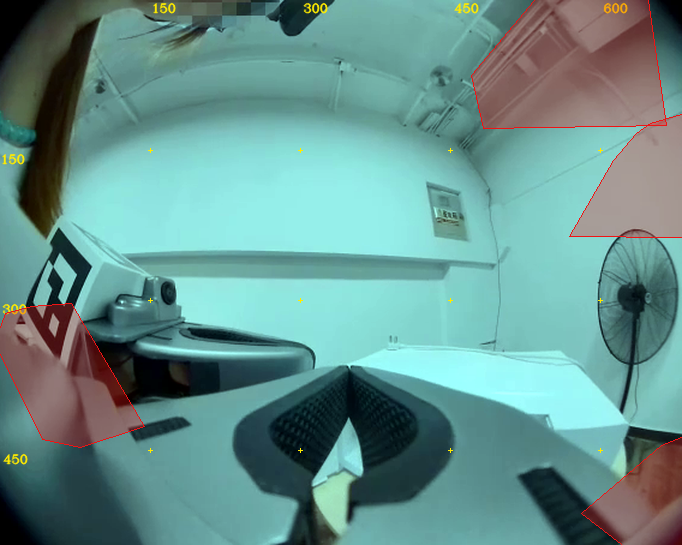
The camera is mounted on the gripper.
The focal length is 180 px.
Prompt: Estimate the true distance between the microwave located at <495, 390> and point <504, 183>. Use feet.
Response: ~7.3 ft.

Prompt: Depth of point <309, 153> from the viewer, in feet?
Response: ~4.2 ft.

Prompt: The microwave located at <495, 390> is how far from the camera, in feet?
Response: ~0.6 ft.

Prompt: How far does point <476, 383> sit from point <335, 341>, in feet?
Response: ~3.7 ft.

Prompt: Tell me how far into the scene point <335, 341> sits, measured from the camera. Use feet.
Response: ~4.1 ft.

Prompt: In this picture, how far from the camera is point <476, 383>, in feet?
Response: ~0.7 ft.

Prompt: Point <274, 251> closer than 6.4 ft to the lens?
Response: Yes.

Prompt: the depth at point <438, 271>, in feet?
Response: ~4.9 ft.

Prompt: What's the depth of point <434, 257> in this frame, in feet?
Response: ~4.4 ft.

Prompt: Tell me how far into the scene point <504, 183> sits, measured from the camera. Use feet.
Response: ~4.5 ft.

